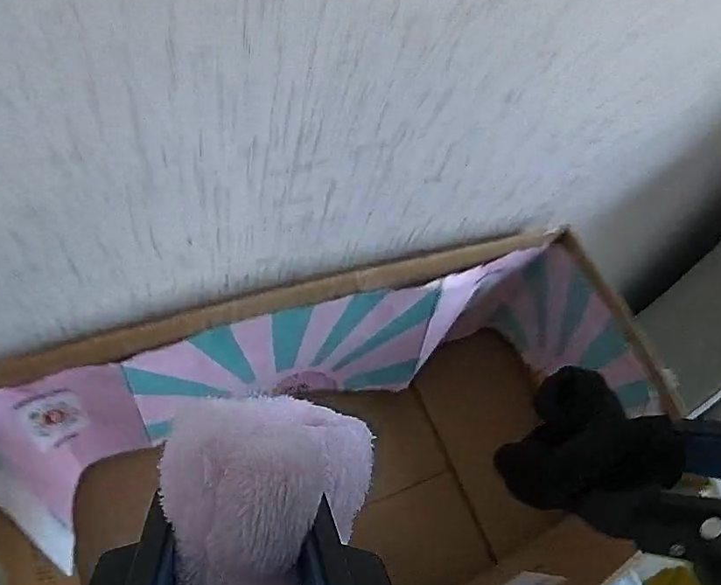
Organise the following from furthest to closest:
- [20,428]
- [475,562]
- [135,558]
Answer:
[475,562] > [20,428] > [135,558]

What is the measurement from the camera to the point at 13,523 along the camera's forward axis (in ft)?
0.527

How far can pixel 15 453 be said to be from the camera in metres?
0.179

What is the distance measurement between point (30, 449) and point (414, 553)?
197 mm

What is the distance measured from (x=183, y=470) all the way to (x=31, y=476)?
140mm

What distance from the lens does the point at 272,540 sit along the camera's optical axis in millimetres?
94

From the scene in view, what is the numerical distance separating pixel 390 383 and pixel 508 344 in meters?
0.093

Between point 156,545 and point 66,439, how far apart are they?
6.18 inches

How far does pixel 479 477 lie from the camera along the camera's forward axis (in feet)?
0.955

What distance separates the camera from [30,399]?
0.183 metres

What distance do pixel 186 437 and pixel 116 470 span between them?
16.7 cm

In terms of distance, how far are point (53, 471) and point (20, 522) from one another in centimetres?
4.0

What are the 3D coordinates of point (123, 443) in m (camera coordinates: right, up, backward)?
(-0.115, -0.073, -0.237)

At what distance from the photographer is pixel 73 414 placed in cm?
20.4

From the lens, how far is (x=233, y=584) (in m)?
0.093

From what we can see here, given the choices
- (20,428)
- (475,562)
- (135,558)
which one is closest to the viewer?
(135,558)

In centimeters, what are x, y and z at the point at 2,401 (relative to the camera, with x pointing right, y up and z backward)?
(-13.9, -3.9, -17.4)

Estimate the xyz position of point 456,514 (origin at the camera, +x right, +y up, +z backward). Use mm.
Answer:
(57, -118, -275)

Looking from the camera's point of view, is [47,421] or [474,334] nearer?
[47,421]

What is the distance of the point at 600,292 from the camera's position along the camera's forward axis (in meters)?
0.285

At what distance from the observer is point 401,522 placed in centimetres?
26.4

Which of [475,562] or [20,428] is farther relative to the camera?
[475,562]
